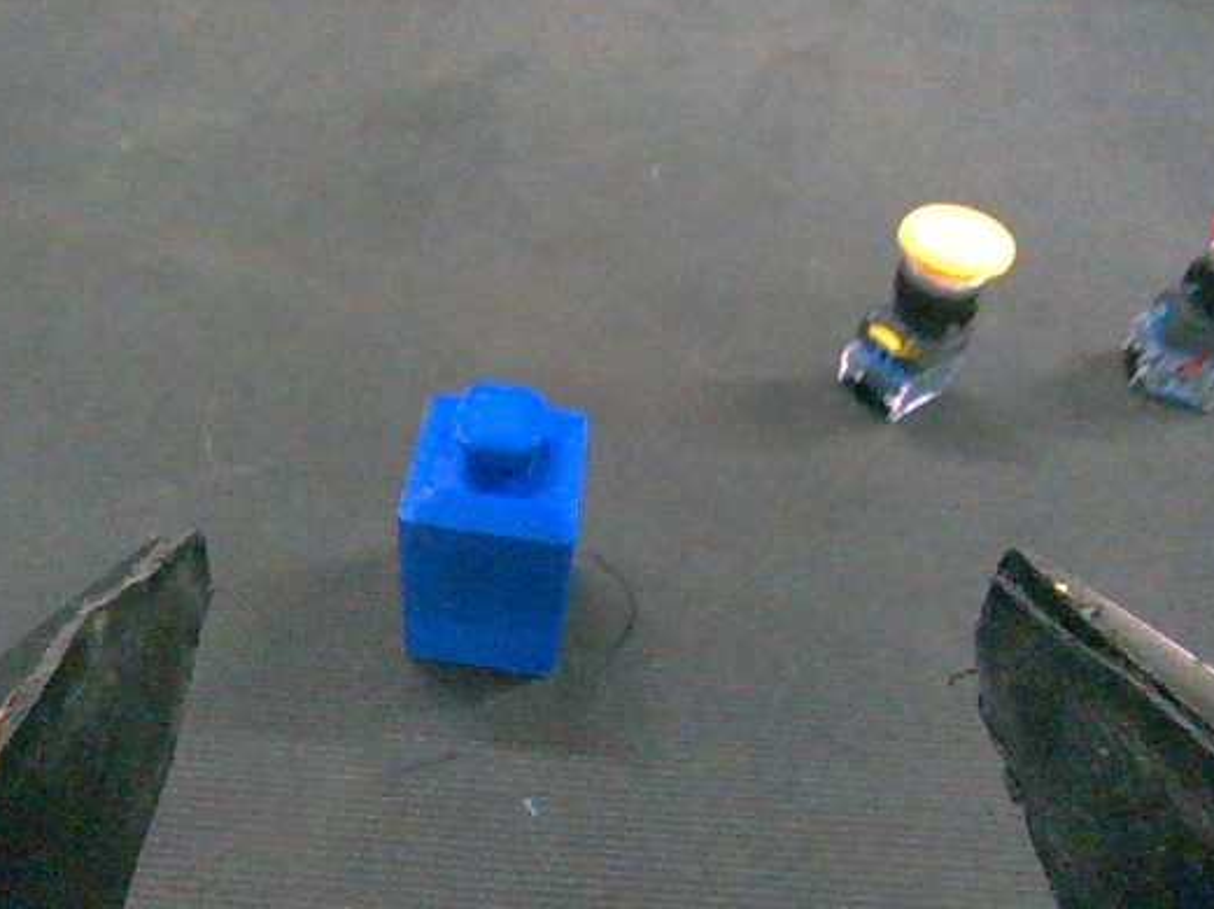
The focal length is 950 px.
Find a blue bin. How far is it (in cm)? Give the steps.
Location: (490, 499)
Opposite edges: (398, 512), (575, 538)
Size in the image = sqrt((575 - 398)^2 + (538 - 512)^2) = 179 px
Physical size: about 4.5 cm
Depth = focal length * physical size / size in the image = 950 * 4.5 / 179 = 23.9 cm
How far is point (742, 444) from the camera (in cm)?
36.1
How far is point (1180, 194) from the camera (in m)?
0.536
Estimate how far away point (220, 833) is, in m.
0.245
